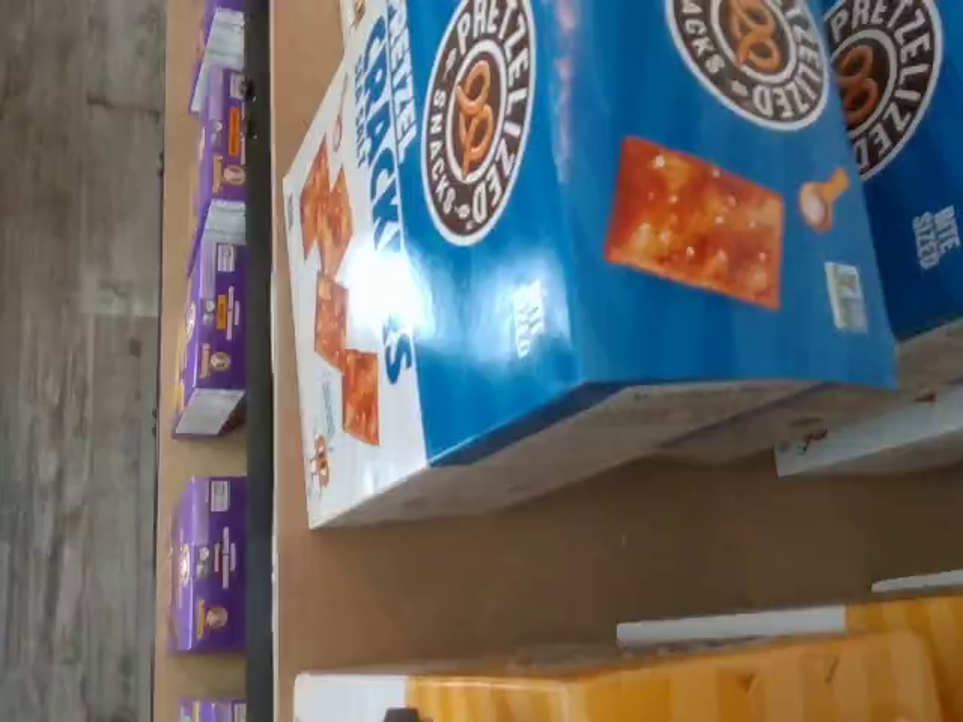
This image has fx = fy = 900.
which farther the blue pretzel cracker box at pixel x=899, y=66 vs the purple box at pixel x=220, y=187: purple box
